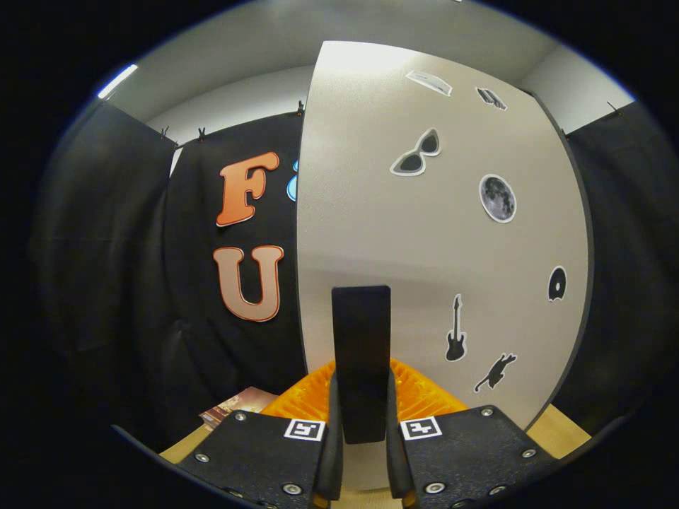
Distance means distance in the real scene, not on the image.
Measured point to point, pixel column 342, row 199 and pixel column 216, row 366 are 980 mm apart.
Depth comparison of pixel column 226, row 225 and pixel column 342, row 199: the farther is pixel column 226, row 225.
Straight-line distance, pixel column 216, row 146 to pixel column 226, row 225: 488 mm.
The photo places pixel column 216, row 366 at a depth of 759 mm.
